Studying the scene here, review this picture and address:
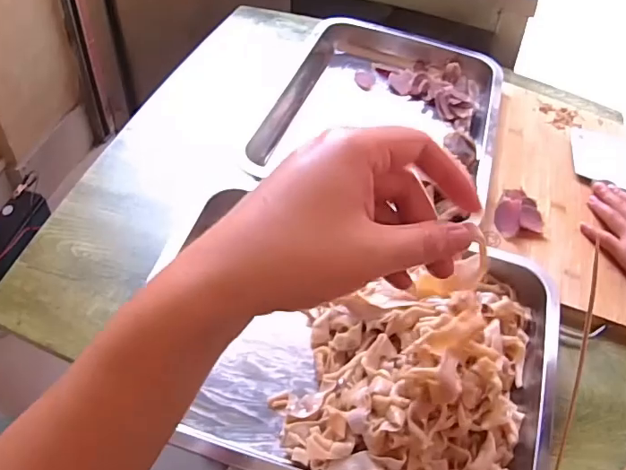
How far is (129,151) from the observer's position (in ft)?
2.06

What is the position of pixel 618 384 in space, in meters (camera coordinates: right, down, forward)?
(0.301, 0.139, 0.464)

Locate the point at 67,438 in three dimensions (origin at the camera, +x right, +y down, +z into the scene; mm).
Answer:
(-106, 87, 209)

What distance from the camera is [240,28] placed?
0.82 m

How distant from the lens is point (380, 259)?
243 millimetres

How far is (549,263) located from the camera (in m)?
0.53

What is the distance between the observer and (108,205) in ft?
1.84

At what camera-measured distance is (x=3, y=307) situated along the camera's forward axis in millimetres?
474

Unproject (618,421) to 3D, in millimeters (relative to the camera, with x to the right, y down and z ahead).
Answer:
(293, 169, 441)

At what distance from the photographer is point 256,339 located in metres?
0.47

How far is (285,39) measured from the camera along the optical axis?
792 millimetres

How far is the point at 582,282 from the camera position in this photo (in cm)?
52.0
